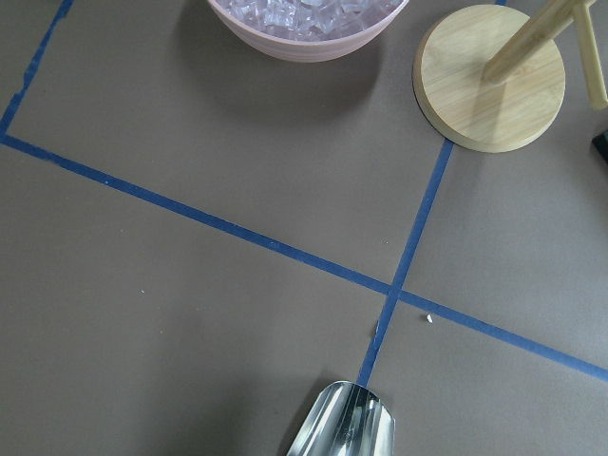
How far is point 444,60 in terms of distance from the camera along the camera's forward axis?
16.72 inches

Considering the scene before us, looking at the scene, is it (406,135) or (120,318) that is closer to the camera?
(120,318)

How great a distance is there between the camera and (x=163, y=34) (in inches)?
16.88

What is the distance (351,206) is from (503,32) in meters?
0.229

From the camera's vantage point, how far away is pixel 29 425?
37.9 centimetres

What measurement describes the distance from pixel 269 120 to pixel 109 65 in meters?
0.163

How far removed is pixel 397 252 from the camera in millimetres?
412

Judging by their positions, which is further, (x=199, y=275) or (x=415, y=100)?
(x=415, y=100)

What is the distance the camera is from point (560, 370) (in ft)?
1.328

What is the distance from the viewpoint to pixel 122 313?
39.5 centimetres

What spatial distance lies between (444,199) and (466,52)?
0.146 meters

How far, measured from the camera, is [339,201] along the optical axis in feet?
1.363

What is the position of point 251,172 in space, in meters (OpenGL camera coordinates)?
(-0.051, 0.051, -0.415)

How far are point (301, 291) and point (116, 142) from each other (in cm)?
22.3

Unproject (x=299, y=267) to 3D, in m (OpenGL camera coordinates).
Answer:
(-0.005, -0.038, -0.407)

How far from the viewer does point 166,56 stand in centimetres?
42.6

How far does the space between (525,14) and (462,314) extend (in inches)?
11.92

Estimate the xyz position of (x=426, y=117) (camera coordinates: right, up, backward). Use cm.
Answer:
(11.8, 10.6, -42.8)

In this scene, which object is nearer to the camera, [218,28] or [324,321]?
[324,321]

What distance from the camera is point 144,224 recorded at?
0.405 meters

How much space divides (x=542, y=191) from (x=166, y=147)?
36.3 cm
